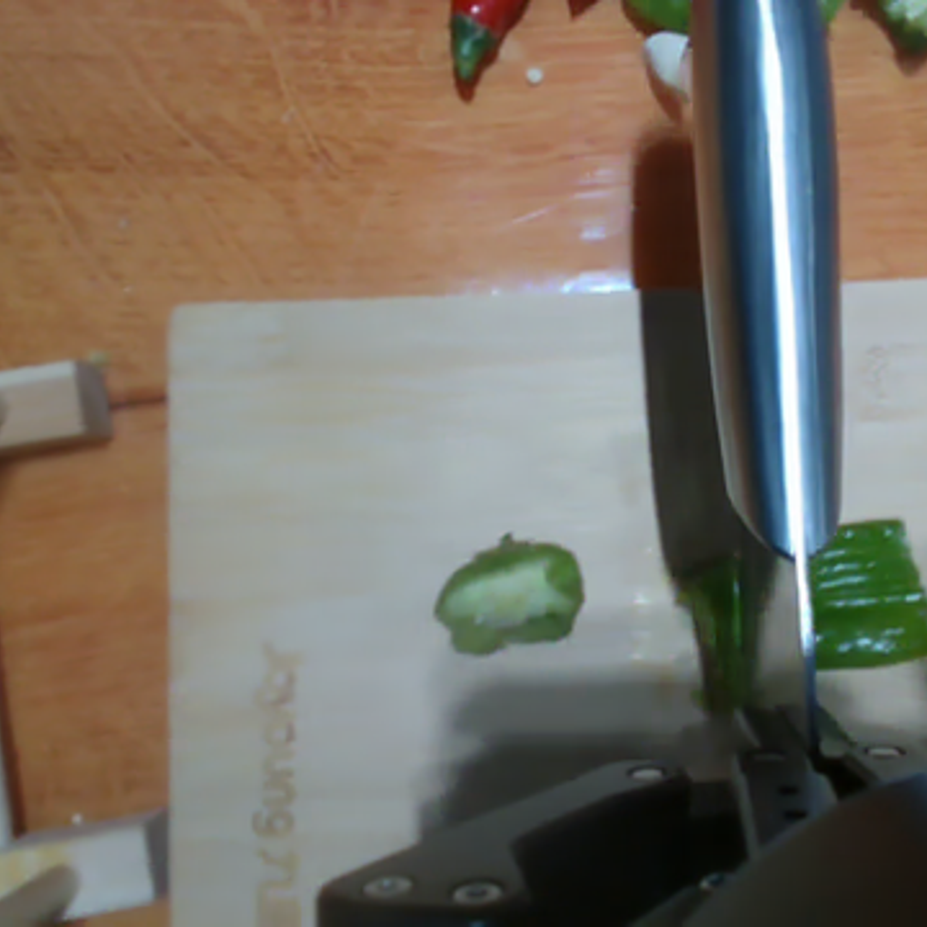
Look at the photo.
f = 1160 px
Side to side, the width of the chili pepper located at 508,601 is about 1.0 inches.
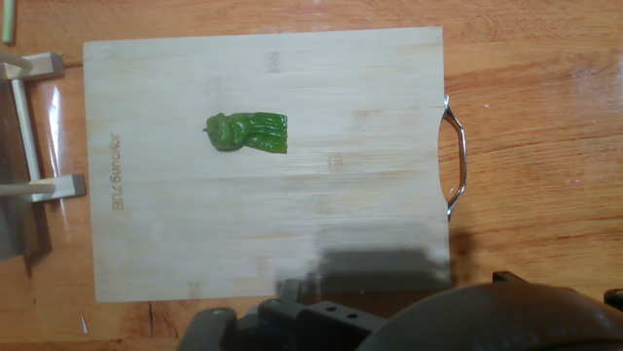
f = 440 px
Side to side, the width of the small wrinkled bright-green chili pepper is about 1.1 inches.
